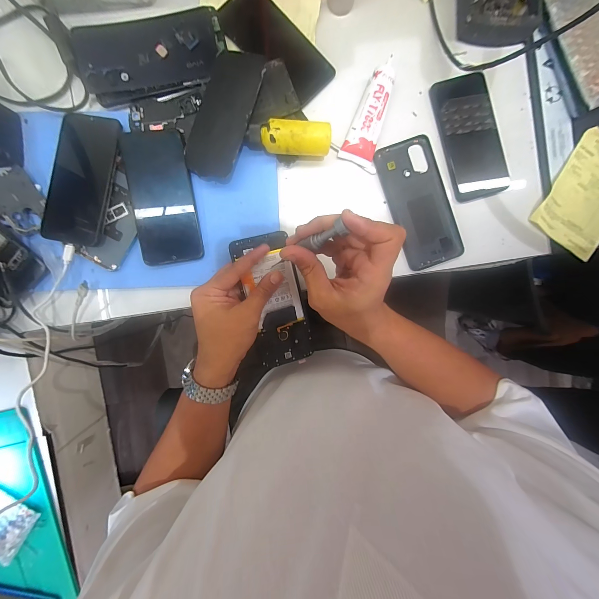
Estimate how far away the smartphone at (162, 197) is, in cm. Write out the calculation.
Edge pixels: (148, 131), (175, 263)
True size across the view ~ 16.7 cm
Size in the image = sqrt((175 - 148)**2 + (263 - 131)**2) = 135 px
Focal length ~ 260 px
Distance from the camera = focal length * true size / size in the image = 260 * 16.7 / 135 = 32.2 cm
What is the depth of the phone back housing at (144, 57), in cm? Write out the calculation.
Edge pixels: (75, 63), (219, 40)
True size across the view ~ 17.6 cm
Size in the image = sqrt((219 - 75)**2 + (63 - 40)**2) = 146 px
Distance from the camera = focal length * true size / size in the image = 260 * 17.6 / 146 = 31.3 cm
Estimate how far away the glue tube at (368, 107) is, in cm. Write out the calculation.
Edge pixels: (391, 54), (367, 171)
True size across the view ~ 15.5 cm
Size in the image = sqrt((391 - 367)**2 + (171 - 54)**2) = 119 px
Distance from the camera = focal length * true size / size in the image = 260 * 15.5 / 119 = 33.9 cm
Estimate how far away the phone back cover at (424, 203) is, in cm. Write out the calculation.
Edge pixels: (397, 143), (437, 265)
True size across the view ~ 17.3 cm
Size in the image = sqrt((437 - 397)**2 + (265 - 143)**2) = 128 px
Distance from the camera = focal length * true size / size in the image = 260 * 17.3 / 128 = 35.1 cm
